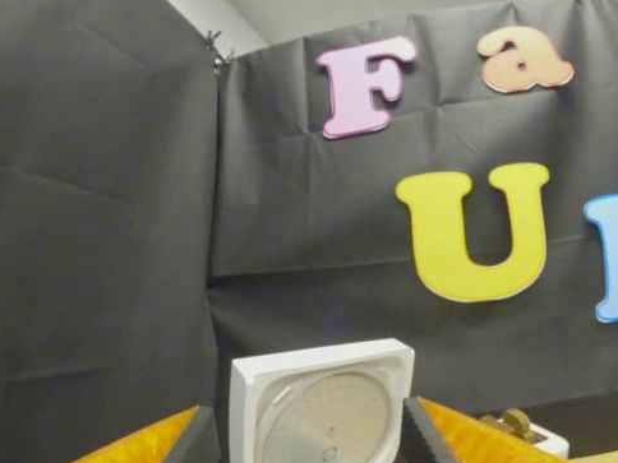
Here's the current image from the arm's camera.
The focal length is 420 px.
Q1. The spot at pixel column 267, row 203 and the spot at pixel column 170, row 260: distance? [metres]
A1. 0.325

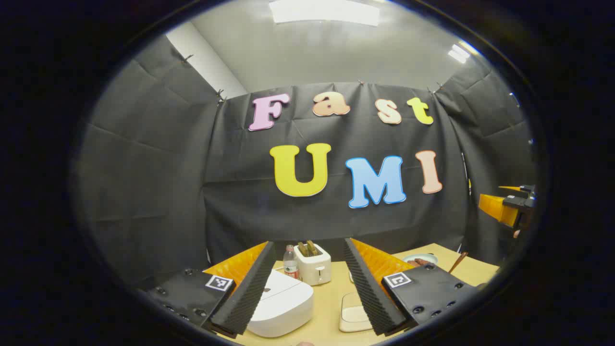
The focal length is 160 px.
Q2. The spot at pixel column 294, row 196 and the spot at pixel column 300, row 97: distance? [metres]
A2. 0.834

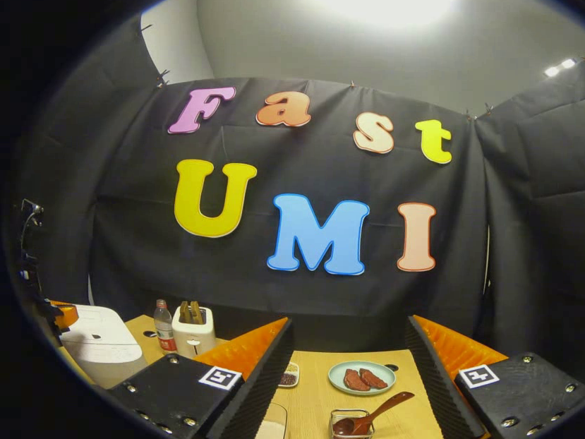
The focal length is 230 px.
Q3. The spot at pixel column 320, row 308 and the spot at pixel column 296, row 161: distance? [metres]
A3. 0.615

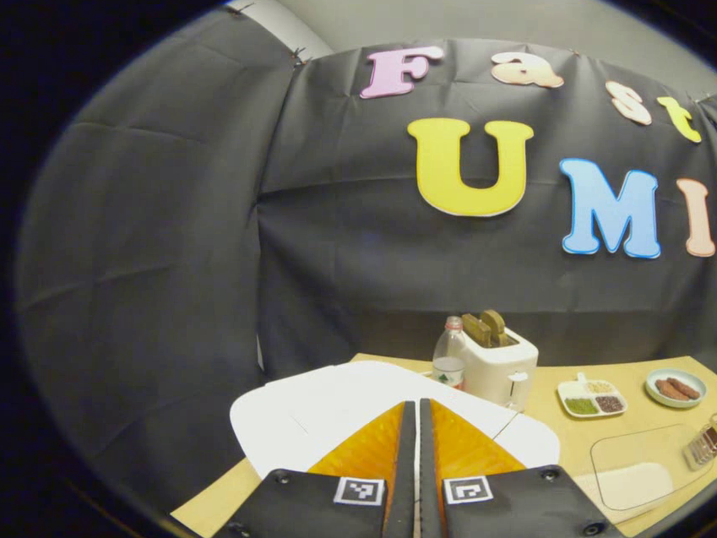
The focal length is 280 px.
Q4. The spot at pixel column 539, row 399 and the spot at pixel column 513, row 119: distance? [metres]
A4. 0.877

